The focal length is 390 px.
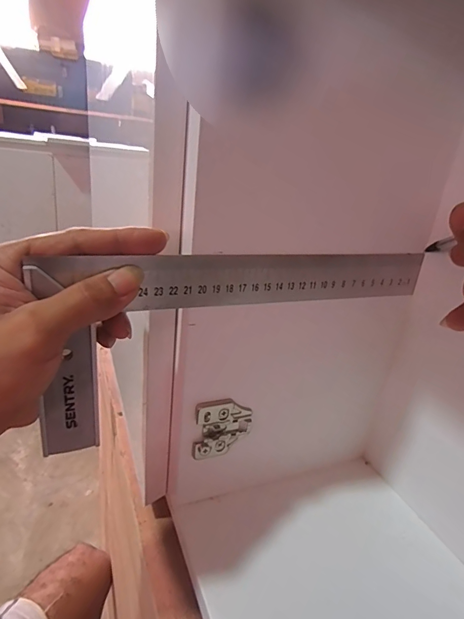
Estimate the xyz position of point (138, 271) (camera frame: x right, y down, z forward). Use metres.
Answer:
(-0.056, -0.023, 0.232)

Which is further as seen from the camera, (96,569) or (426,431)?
(96,569)

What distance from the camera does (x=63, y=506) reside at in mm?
1094

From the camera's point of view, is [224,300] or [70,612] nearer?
[224,300]

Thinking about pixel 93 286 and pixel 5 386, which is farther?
pixel 93 286

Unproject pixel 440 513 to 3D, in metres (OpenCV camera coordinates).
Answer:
(0.176, 0.172, 0.324)

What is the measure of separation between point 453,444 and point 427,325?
9.9cm

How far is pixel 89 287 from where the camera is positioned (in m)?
0.212

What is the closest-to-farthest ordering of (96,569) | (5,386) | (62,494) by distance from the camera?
(5,386) < (96,569) < (62,494)

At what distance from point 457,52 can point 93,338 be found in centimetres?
31.0

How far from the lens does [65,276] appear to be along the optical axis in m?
0.219

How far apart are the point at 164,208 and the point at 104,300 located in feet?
0.254

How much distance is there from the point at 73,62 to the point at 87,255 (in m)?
2.598

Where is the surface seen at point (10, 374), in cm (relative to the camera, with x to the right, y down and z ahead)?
(-10.7, 3.2, 18.7)

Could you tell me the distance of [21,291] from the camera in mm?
203

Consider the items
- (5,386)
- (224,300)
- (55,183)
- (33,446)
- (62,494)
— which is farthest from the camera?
(55,183)

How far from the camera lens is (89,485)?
1168 millimetres

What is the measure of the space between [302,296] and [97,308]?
155 mm

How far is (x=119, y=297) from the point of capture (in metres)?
0.222

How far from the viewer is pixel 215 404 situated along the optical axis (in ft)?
0.999

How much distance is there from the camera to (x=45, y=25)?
209.6 cm

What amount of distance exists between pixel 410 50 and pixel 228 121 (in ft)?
0.466

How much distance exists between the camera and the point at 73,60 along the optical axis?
223.3 centimetres
